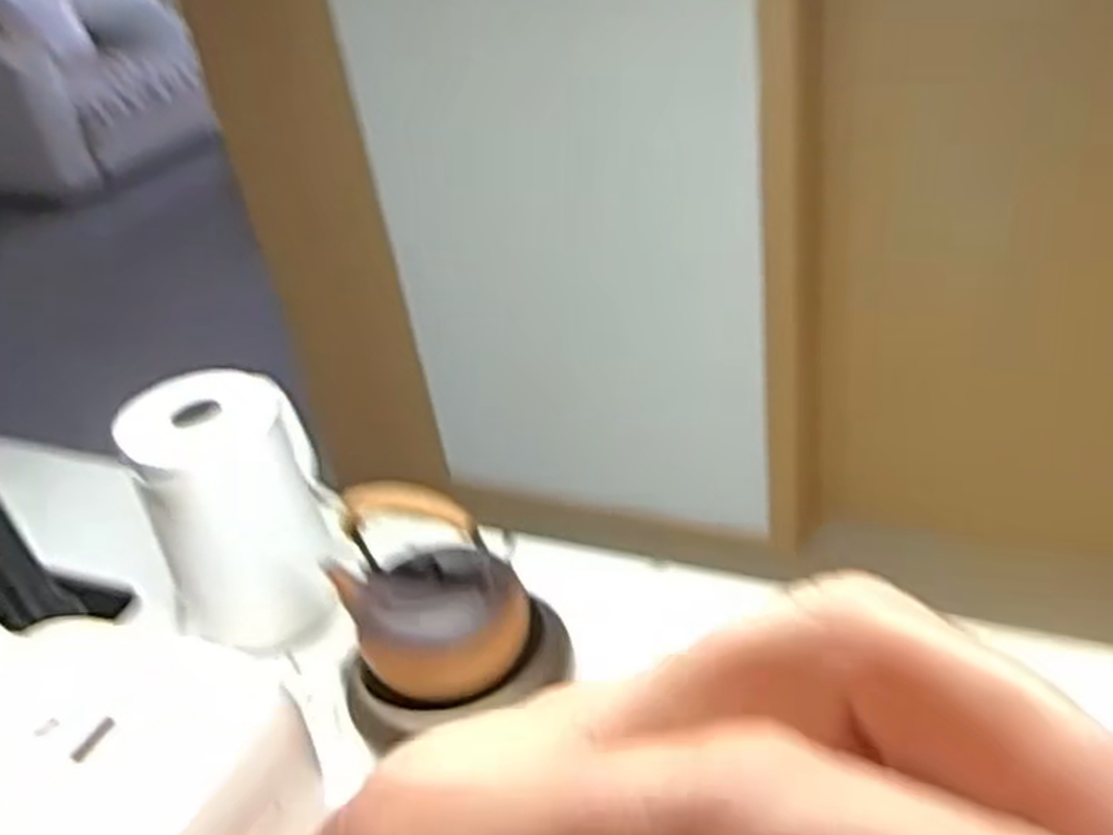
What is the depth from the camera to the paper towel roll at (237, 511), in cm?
96.2
